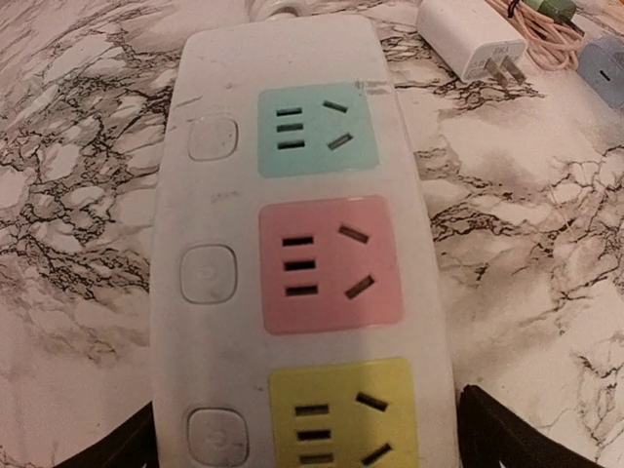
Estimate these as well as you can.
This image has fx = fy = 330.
[request] depth of the spot at pixel (515, 358)
[A] 10 cm [B] 48 cm [C] 5 cm [D] 22 cm
[reply] [A]
[request] What's the distance to the spot at pixel (329, 48) from the camera position?
[A] 40 cm [B] 20 cm [C] 10 cm
[reply] [C]
[request] Which lies at a shorter distance from the camera: the spot at pixel (51, 111) or the spot at pixel (176, 209)?
[A] the spot at pixel (176, 209) [B] the spot at pixel (51, 111)
[reply] [A]
